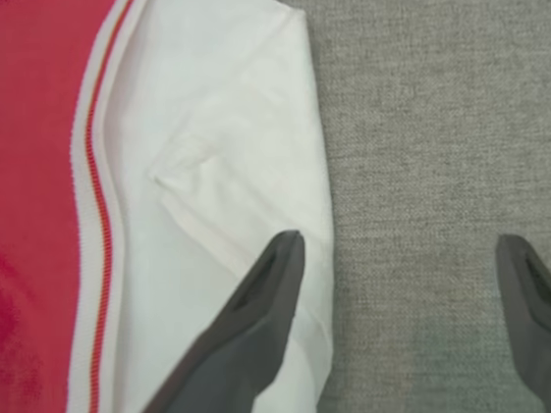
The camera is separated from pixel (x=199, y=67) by 15.2 centimeters.
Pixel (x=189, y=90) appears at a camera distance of 15.1 centimeters.
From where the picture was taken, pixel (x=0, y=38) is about 18.3 centimeters away.
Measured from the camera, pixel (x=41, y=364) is 15.6 centimeters away.
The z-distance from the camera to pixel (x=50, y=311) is 15.7 centimeters.
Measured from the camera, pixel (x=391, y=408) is 12.6 centimeters away.
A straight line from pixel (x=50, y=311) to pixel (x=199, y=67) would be 8.4 centimeters long.
